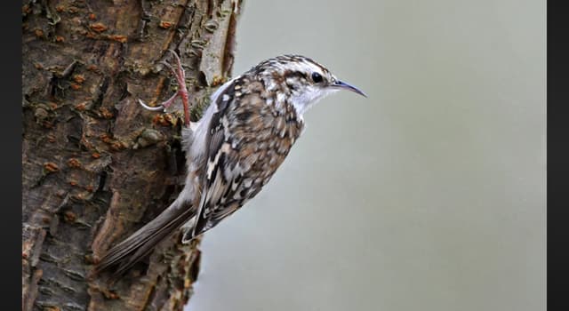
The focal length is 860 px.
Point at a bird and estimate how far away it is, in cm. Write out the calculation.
Location: (230, 146)
Endpoints: (116, 274), (310, 60)
Apparent size = √((310 - 116)² + (274 - 60)²) = 289 px
True size ≈ 11.8 cm
Distance from the camera = focal length × true size / apparent size = 860 × 11.8 / 289 = 35.1 cm
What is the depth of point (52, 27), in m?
0.321
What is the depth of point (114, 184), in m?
0.331
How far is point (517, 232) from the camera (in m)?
0.392
